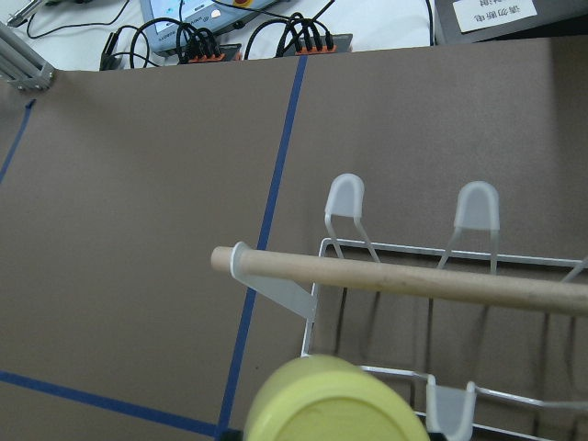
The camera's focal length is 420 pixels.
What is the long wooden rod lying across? The wooden rod is lying across a white wire rack.
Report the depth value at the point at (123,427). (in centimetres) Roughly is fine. I'd say 39 cm.
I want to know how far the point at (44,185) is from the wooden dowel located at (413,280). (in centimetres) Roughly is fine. About 52 cm.
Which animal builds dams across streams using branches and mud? the beaver
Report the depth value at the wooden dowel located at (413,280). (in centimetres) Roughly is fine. Roughly 19 cm.
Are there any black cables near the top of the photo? Yes, several black cables are near the top.
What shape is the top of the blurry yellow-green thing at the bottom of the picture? rounded, like a dome
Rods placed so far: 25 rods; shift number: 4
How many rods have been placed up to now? So far, 25 rods have been placed.
